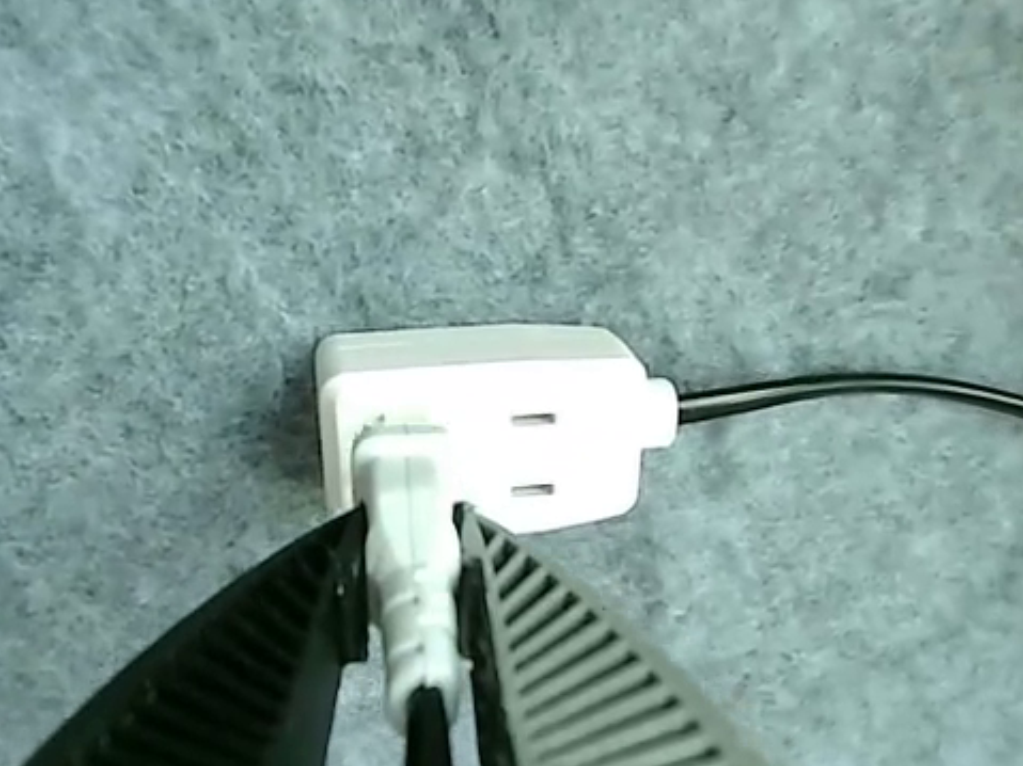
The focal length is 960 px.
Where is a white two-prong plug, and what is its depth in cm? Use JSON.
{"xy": [406, 585], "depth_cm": 12.0}
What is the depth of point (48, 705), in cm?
17.0
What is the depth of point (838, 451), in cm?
17.6
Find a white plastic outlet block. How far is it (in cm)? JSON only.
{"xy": [485, 404], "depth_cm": 13.8}
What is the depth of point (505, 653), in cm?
10.1
